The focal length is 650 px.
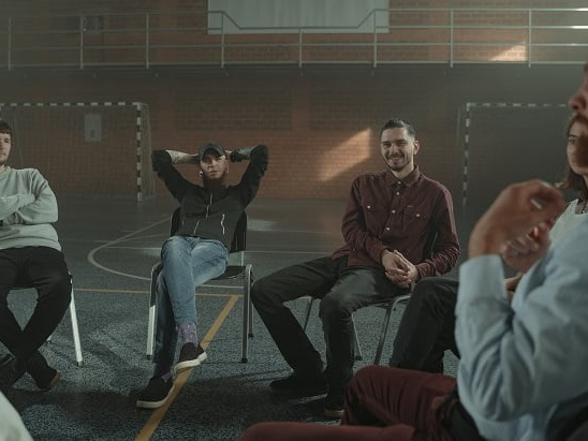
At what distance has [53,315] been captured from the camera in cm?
302

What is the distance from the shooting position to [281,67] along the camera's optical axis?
43.6 ft

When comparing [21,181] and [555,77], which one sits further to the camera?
[555,77]

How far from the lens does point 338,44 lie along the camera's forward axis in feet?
44.4

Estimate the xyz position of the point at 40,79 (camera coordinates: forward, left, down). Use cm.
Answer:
(1465, 577, -320)

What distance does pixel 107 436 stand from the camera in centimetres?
249

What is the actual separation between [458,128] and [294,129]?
3580mm

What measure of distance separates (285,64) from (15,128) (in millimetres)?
6545

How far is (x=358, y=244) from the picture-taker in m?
3.21

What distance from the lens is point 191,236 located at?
12.4 feet

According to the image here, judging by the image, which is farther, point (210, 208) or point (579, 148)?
point (210, 208)

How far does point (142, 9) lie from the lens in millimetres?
14451

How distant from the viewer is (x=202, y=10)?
14.2 metres

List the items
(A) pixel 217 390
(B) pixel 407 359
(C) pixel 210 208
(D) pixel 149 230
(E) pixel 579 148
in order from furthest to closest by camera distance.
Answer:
(D) pixel 149 230 → (C) pixel 210 208 → (A) pixel 217 390 → (B) pixel 407 359 → (E) pixel 579 148

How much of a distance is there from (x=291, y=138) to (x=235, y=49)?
2.30 meters

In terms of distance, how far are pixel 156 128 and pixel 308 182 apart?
12.1ft

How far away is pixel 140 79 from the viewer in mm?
14735

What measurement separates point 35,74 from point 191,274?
12.4m

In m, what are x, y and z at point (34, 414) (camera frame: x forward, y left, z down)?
(2.69, 1.08, 0.81)

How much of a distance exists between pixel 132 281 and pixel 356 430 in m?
4.58

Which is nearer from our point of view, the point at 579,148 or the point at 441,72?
the point at 579,148

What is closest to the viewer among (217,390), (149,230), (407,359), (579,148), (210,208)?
(579,148)

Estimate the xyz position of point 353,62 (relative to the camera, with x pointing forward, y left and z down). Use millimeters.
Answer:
(12873, -1160, -3085)
